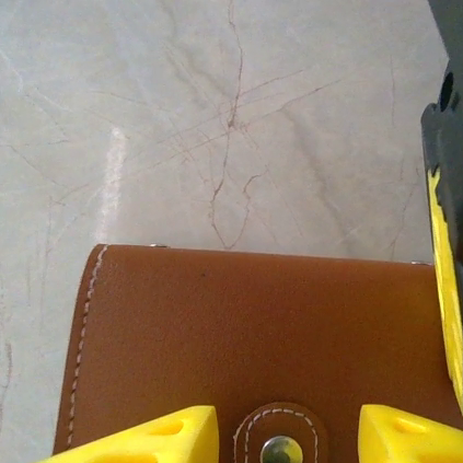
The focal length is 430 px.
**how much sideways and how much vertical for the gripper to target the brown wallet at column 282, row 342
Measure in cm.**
Left 0.2 cm, then up 1.5 cm.

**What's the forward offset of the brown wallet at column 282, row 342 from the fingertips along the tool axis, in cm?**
Approximately 1.0 cm.

